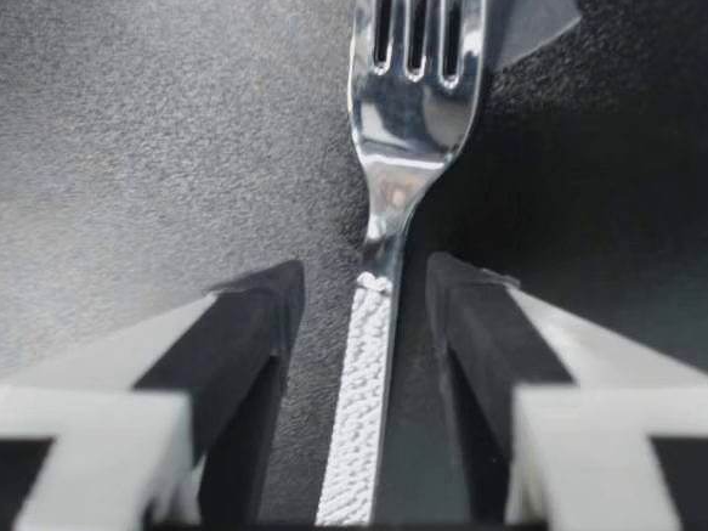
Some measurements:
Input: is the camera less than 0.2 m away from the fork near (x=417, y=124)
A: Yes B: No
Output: A
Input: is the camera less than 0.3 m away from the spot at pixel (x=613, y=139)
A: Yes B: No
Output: A
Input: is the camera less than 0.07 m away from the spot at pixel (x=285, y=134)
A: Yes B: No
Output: B
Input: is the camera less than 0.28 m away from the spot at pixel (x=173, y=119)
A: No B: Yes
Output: B
